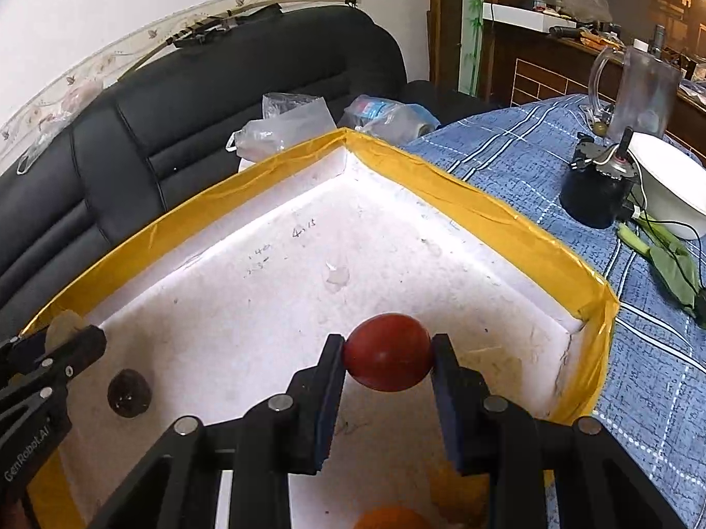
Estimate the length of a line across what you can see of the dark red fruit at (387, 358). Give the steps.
Physical size ≈ 2.7 cm
Endpoints: (382, 313), (392, 392)
Apparent size = sqrt((392 - 382)^2 + (392 - 313)^2) = 80 px
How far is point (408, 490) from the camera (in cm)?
10.9
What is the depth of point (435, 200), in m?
0.197
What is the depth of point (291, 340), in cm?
15.4
